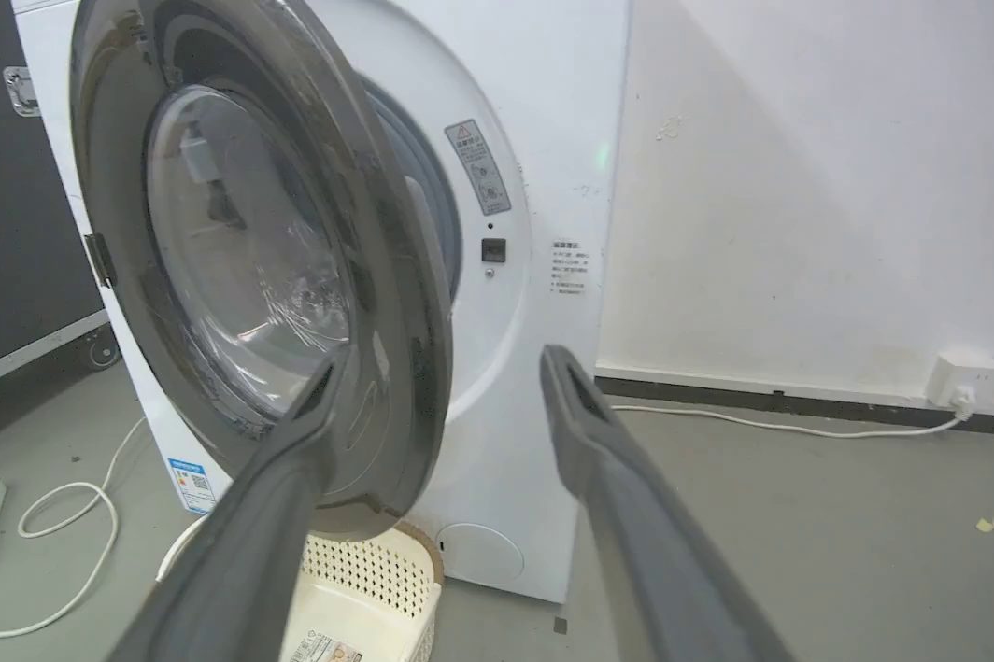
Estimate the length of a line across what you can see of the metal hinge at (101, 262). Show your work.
Real size ≈ 6.2 cm
Opposite edges: (92, 233), (110, 286)
Apparent size = √((110 − 92)² + (286 − 233)²) = 56 px
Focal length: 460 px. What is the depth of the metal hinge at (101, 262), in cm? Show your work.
Depth = focal length × real size ÷ apparent size = 460 × 6.2 ÷ 56 = 50.9 cm
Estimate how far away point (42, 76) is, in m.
0.47
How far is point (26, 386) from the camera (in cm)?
123.9
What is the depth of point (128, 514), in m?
0.79
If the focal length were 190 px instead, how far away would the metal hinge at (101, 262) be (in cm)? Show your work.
Depth = focal length × real size ÷ apparent size = 190 × 6.2 ÷ 56 = 21.0 cm
